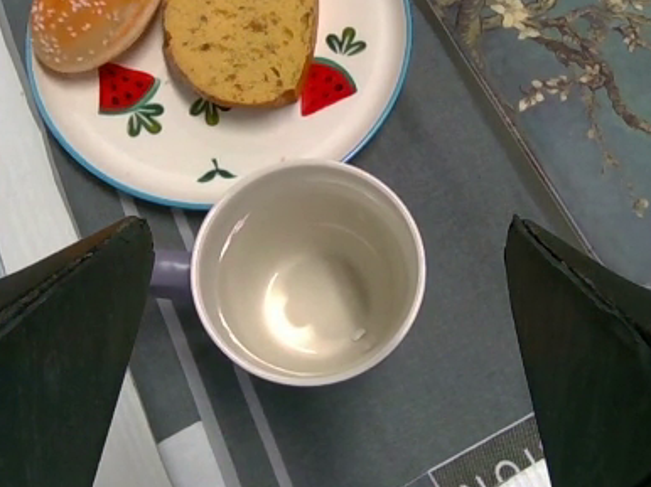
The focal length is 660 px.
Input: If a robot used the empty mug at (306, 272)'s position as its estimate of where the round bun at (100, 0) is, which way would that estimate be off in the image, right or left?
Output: right
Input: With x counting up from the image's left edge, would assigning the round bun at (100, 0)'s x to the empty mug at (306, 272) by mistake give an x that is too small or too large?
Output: too small
